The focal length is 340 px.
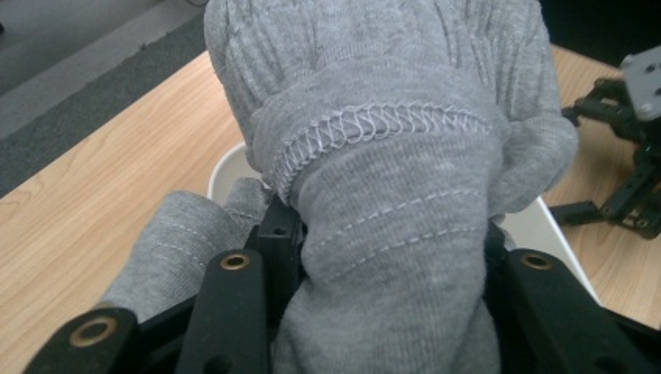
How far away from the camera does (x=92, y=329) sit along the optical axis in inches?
2.27

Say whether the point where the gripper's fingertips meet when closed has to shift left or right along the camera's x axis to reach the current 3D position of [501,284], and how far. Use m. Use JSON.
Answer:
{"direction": "right", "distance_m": 0.028}

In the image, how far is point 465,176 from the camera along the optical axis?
67mm

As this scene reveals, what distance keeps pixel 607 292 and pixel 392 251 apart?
30.8 centimetres

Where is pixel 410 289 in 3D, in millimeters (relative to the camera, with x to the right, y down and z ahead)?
(14, 19, 61)

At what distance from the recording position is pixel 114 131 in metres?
0.361

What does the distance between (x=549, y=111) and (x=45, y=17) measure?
196.9 cm

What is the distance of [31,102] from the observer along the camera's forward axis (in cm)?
119.6

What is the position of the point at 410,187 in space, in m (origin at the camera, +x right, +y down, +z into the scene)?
(0.015, 0.000, 0.065)

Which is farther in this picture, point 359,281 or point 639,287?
point 639,287

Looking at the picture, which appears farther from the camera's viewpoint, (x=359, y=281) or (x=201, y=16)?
(x=201, y=16)

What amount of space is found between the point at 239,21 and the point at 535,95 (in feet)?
0.269

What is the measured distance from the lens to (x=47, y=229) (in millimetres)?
306

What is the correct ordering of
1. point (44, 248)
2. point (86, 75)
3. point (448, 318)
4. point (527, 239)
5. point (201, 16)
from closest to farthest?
1. point (448, 318)
2. point (527, 239)
3. point (44, 248)
4. point (86, 75)
5. point (201, 16)

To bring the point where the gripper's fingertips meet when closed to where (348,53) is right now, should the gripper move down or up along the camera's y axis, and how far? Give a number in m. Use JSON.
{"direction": "up", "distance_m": 0.038}

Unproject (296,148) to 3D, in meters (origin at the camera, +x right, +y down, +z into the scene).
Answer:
(-0.007, -0.008, 0.074)

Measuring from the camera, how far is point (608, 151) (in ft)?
1.110

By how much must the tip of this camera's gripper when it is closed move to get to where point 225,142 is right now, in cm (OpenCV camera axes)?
(-12.0, -5.4, 23.8)

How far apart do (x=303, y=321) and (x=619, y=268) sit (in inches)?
12.93

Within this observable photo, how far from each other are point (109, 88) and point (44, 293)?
1.191m

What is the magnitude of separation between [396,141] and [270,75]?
0.039m

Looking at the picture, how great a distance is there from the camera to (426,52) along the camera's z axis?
0.256 feet

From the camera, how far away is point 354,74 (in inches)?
2.93

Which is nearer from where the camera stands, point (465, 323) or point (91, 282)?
point (465, 323)

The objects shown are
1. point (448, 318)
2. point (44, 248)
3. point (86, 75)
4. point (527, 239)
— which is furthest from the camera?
point (86, 75)

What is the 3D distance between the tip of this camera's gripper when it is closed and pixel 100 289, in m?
0.271

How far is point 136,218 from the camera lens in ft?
1.016
